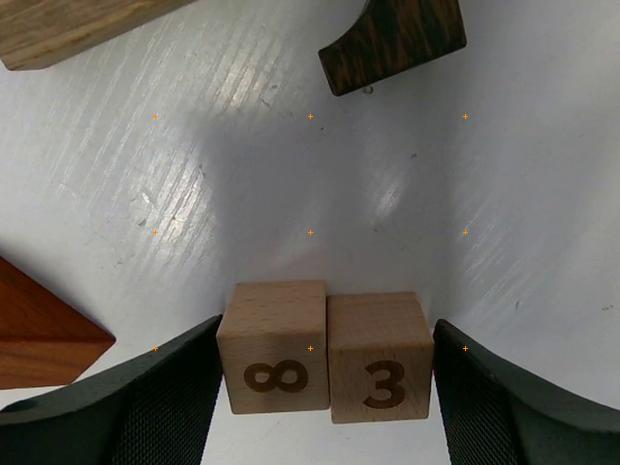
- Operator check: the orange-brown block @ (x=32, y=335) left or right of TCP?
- I'm going with left.
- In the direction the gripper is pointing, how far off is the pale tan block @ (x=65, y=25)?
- 23 millimetres more.
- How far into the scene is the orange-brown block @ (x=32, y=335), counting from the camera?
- 130 millimetres or so.
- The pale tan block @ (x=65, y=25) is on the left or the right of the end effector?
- My answer: left.
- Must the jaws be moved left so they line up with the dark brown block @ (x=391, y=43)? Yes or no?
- No
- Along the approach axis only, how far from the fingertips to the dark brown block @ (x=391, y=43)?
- Roughly 11 millimetres ahead of the tips.
